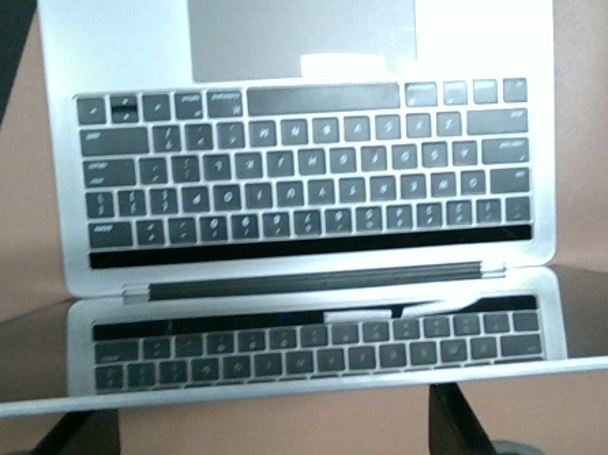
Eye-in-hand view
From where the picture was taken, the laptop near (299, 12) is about 30.3 centimeters away.
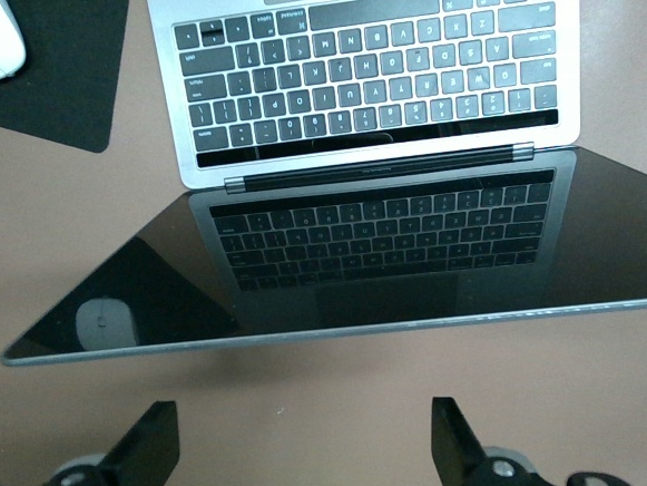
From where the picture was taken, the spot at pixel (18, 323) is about 38.2 centimeters away.
